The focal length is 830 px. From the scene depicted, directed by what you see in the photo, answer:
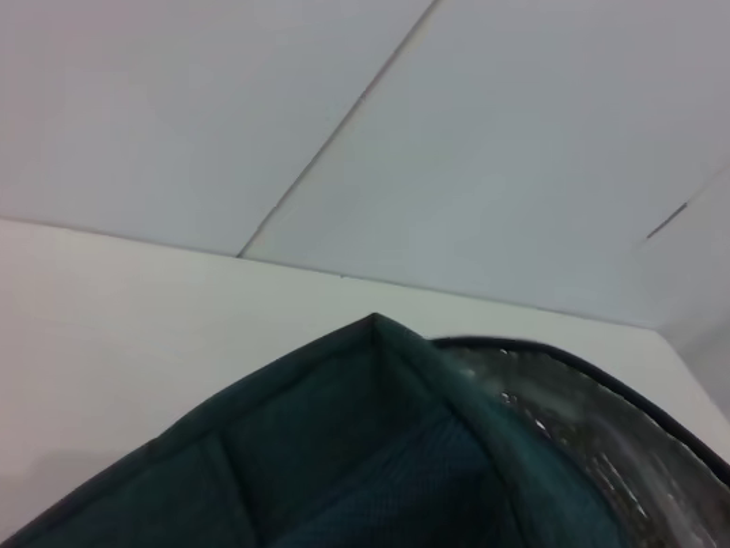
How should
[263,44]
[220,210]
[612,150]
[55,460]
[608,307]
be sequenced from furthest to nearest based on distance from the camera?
[608,307]
[612,150]
[220,210]
[263,44]
[55,460]

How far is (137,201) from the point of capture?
1.487 ft

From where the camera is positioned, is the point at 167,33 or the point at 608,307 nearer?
the point at 167,33

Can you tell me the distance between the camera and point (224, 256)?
20.52 inches

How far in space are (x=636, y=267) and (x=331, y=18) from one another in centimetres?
47.1

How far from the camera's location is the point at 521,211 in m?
0.618

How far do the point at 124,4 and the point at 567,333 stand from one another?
54.3cm

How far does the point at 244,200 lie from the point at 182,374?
0.376 ft

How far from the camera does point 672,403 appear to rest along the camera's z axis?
2.721 ft

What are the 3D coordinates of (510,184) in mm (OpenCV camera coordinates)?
(101, -63, 581)

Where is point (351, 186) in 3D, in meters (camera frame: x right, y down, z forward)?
(-0.008, -0.054, 0.516)

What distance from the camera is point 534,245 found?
667 mm

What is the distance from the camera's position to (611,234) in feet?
2.299

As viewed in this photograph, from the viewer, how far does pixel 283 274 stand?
1.805 feet

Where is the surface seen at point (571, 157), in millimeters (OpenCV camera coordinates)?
(144, -81, 583)

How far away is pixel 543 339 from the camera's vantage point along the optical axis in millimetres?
742

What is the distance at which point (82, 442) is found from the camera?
0.358m

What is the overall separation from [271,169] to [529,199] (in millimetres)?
218

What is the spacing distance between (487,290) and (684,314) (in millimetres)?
330

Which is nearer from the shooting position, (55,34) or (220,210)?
(55,34)

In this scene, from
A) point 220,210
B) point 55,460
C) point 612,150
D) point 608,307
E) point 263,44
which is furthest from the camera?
point 608,307

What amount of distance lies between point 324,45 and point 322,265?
19.1cm
